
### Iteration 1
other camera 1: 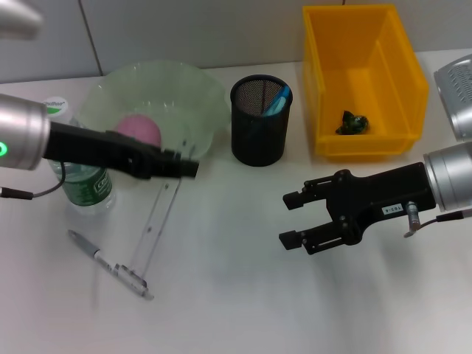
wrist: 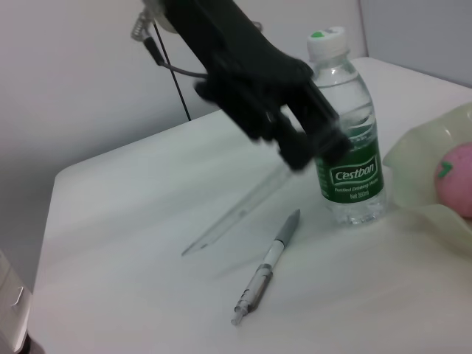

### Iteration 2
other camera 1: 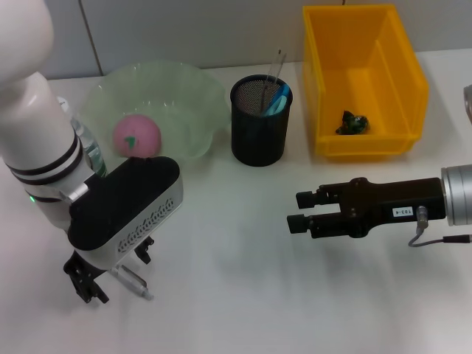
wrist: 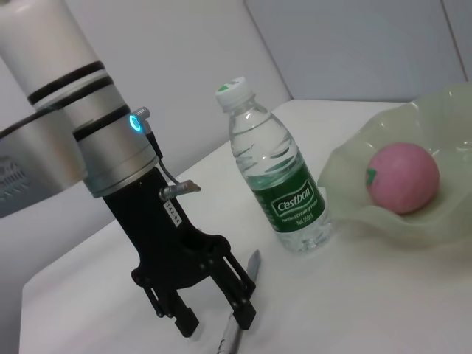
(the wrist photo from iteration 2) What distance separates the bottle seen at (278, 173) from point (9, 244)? The distance separating the bottle seen at (278, 173) and point (9, 244) is roughly 561 mm.
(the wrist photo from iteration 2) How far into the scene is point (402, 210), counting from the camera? Point (402, 210) sits 404 mm from the camera.
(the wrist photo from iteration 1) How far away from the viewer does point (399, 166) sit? The depth of point (399, 166) is 409 mm.
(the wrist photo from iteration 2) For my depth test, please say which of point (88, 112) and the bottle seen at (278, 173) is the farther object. Looking at point (88, 112) and the bottle seen at (278, 173), the one further back is the bottle seen at (278, 173).
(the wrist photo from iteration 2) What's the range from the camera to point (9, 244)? From the lens, point (9, 244) is about 758 mm away.
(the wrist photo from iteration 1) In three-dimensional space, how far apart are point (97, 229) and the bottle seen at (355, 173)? A straight line from point (97, 229) to the bottle seen at (355, 173) would be 333 mm long.
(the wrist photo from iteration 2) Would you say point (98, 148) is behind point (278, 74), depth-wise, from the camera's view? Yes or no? no
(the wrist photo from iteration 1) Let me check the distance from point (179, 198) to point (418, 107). Point (418, 107) lies at a distance from point (179, 198) of about 342 mm.
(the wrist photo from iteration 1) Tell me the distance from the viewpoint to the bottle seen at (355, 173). The z-distance from the camera to the bottle seen at (355, 173) is 395 mm.
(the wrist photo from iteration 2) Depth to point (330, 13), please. The range from the camera to point (330, 13) is 652 mm.
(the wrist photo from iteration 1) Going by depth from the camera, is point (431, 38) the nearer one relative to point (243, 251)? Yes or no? no
